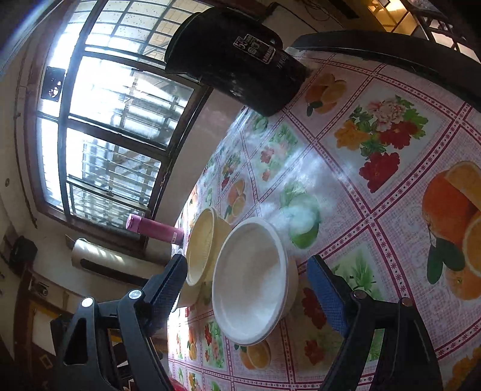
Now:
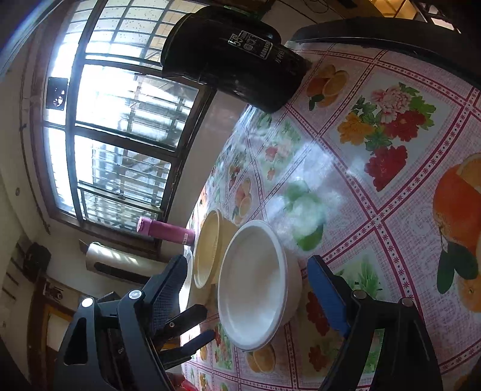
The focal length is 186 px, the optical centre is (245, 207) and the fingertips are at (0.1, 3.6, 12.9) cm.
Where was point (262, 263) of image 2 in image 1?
[258, 261]
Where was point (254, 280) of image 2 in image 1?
[249, 277]
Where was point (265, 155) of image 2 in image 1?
[260, 156]
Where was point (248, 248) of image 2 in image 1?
[244, 246]
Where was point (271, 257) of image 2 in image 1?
[269, 255]
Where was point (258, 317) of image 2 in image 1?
[253, 314]
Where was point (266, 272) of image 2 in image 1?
[262, 269]
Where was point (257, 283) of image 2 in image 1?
[252, 280]
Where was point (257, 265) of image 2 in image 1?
[253, 262]
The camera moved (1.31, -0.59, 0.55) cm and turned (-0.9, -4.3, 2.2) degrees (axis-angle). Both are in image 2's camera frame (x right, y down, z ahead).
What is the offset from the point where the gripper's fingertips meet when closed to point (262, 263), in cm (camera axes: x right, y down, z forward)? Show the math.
Match in image 1: (258, 261)
Lens distortion: small
Without the rotation = (258, 261) rotated by (0.9, 4.3, -2.2) degrees = (274, 257)
Parallax in x = 274 - 262 = 12 px
Pixels from centre = 274 - 245 = 29 px
Depth = (focal length × move right - pixels from centre × move ahead) / parallax = (186 × 1.31 - 29 × 0.55) / 12 = (243.66 - 15.95) / 12 = 227.71 / 12 = 19.0 cm
Right of the camera ≈ 1.8 cm
Down from the camera ≈ 6.0 cm
From the fingertips = (right, down, depth) - fingertips = (1.8, 6.0, 19.0) - (0.1, 3.6, 12.9) = (1.7, 2.4, 6.1) cm
Between the fingers? no
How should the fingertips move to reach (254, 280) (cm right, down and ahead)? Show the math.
Match in image 1: (249, 277)
Lens distortion: small
Without the rotation = (249, 277) rotated by (0.9, 4.3, -2.2) degrees = (266, 274)
Parallax in x = 266 - 254 = 12 px
Pixels from centre = 266 - 245 = 21 px
Depth = (focal length × move right - pixels from centre × move ahead) / parallax = (186 × 1.31 - 21 × 0.55) / 12 = (243.66 - 11.55) / 12 = 232.11 / 12 = 19.3 cm
Right of the camera ≈ 1.0 cm
Down from the camera ≈ 8.0 cm
From the fingertips = (right, down, depth) - fingertips = (1.0, 8.0, 19.3) - (0.1, 3.6, 12.9) = (0.9, 4.4, 6.4) cm
Between the fingers? no
